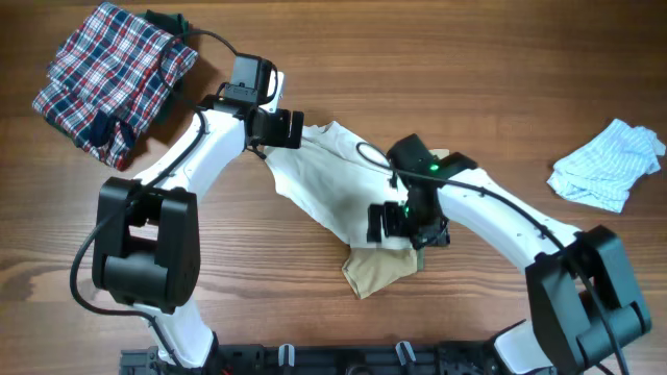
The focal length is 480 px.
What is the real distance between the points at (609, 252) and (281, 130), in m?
0.54
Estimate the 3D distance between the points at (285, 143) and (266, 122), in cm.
6.4
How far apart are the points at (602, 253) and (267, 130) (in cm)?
51.8
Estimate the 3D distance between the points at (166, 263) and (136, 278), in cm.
3.7
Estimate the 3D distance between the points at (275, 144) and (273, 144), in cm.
0.4
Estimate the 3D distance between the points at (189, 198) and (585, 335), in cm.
39.8
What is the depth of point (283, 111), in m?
0.82
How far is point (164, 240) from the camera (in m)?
0.47
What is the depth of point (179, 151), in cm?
53.9
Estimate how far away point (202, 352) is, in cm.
66.3
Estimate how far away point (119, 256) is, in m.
0.47
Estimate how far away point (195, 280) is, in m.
0.52
